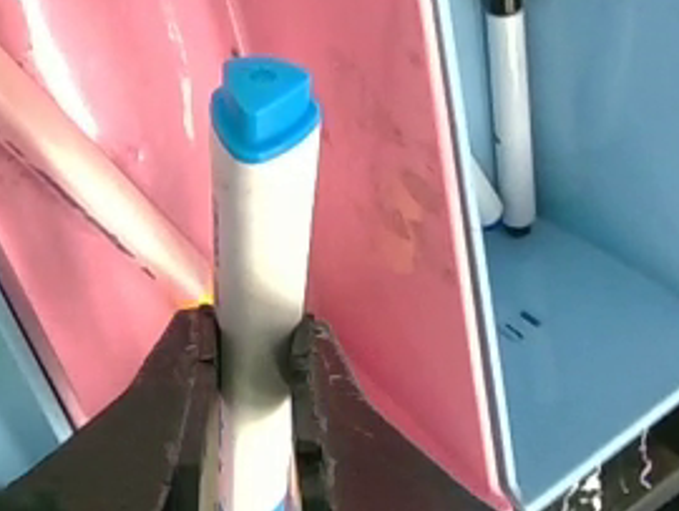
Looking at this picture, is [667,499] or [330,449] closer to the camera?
[330,449]

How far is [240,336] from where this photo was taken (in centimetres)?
13.8

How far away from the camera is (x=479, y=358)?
0.637 feet

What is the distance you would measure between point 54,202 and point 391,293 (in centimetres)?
7.4

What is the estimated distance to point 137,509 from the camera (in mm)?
77

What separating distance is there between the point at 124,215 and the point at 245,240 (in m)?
0.090

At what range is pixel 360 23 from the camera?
163 millimetres

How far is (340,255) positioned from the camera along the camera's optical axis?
22.6 cm

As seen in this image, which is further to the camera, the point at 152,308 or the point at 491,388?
the point at 152,308

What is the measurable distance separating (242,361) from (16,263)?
0.281 feet

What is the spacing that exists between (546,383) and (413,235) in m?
0.076

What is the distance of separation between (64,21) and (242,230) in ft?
0.287

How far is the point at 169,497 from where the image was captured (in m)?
0.088

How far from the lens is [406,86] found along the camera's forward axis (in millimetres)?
162

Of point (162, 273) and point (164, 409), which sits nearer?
point (164, 409)

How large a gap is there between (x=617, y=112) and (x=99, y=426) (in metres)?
0.177

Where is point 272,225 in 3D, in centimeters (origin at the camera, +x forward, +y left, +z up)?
(12.3, 0.8, 0.4)

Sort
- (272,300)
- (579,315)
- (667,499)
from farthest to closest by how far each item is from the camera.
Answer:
(667,499)
(579,315)
(272,300)

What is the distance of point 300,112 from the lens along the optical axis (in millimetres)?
114

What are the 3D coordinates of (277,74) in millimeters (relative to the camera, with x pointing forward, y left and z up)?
(114, 7, 21)

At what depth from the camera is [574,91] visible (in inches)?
9.80

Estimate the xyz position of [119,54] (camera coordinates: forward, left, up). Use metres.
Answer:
(0.198, 0.045, 0.041)

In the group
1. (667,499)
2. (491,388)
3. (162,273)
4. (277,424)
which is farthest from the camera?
(667,499)
